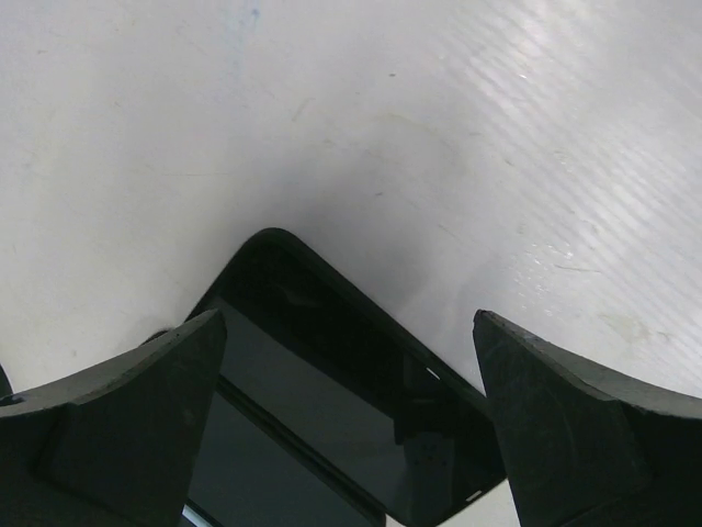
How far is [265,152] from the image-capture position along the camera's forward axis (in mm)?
162

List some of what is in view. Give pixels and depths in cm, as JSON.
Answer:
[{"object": "flat-lying phone", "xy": [329, 417], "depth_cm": 19.1}]

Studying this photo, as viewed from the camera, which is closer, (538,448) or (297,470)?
(538,448)

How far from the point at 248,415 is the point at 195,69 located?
14.5cm

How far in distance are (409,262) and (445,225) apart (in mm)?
20

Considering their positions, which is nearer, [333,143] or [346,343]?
[333,143]

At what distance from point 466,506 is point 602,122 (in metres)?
0.167

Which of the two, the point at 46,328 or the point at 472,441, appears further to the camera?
the point at 46,328

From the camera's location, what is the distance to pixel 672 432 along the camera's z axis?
0.056 metres

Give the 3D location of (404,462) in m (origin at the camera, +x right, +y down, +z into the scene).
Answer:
(0.023, 0.086, 0.191)

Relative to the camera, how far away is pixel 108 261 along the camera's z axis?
19.1 cm

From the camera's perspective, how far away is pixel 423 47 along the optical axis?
0.141m

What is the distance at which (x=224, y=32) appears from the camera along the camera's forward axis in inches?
5.96

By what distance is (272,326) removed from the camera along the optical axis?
18.1 centimetres

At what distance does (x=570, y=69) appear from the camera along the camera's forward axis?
136 mm

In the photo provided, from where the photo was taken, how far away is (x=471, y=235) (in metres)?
0.158

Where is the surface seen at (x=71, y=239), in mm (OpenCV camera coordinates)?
(-126, -14, 191)

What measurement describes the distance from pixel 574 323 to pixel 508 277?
0.101ft
